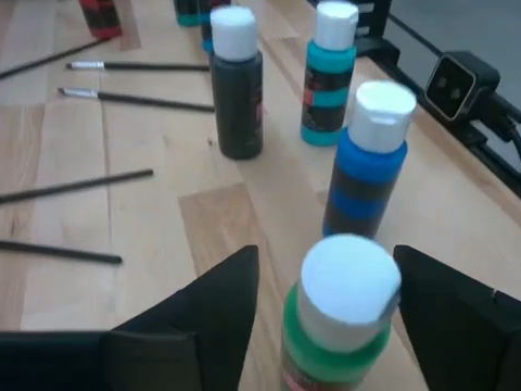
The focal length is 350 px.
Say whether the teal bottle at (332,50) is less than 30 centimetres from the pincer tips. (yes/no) yes
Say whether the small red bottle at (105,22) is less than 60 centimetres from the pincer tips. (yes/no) yes
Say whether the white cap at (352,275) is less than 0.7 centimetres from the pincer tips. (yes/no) no
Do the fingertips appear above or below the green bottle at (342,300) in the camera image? above
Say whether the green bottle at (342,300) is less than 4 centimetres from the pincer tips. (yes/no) yes
